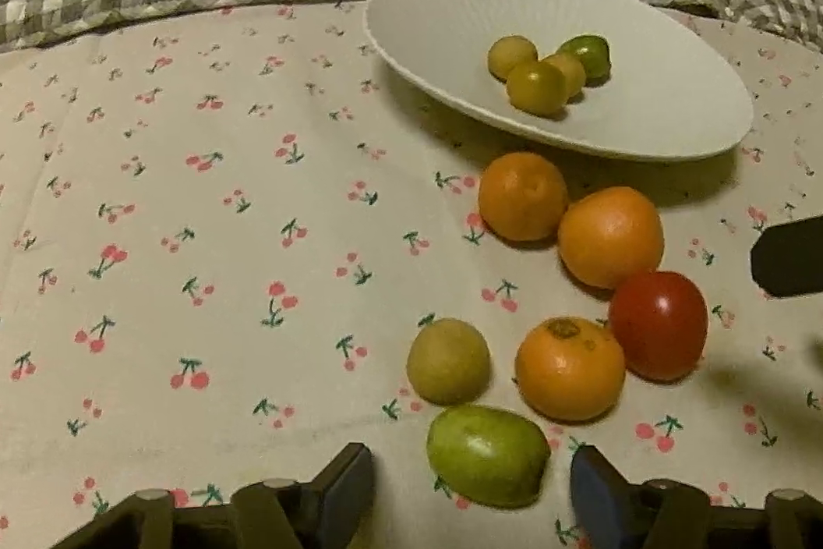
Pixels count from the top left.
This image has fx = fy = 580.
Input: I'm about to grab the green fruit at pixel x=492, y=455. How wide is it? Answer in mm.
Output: 34 mm
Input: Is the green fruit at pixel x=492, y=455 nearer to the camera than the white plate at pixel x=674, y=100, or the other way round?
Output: the green fruit
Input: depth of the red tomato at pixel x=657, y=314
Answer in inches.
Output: 7.5 in
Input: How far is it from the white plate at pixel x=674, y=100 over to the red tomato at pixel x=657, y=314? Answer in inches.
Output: 6.9 in
